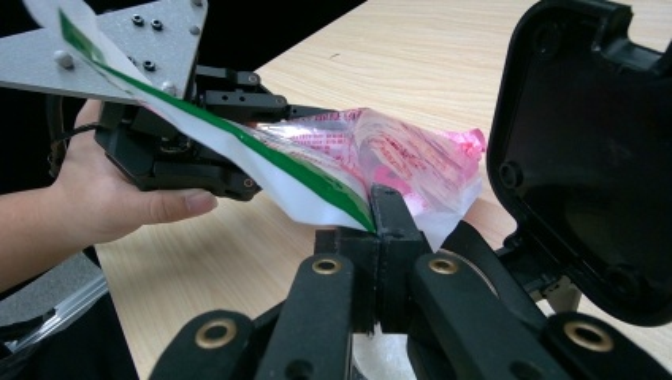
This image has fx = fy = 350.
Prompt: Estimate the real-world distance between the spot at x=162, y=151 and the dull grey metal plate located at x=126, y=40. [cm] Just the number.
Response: 5.8

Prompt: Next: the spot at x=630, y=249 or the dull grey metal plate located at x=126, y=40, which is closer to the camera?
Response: spot at x=630, y=249

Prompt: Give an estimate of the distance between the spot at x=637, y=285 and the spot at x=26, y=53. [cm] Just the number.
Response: 20.0

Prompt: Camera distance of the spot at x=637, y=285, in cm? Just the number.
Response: 8.7

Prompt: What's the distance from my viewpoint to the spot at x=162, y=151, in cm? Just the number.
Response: 17.7

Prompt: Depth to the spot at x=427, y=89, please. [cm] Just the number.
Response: 36.9

